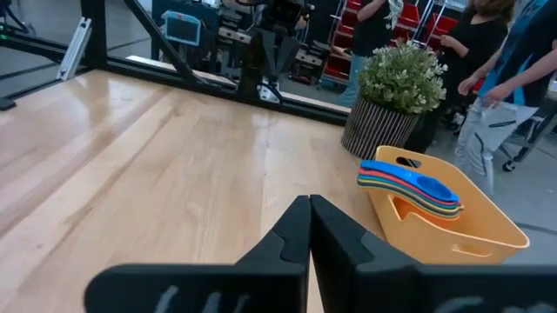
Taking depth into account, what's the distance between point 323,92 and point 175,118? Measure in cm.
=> Approximately 368.2 cm.
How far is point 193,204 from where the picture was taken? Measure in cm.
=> Approximately 35.0 cm.
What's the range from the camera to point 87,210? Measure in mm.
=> Approximately 301 mm.
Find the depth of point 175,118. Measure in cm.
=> Approximately 54.1 cm.
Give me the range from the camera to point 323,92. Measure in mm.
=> Approximately 4019 mm.
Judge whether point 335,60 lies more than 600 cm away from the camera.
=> No.
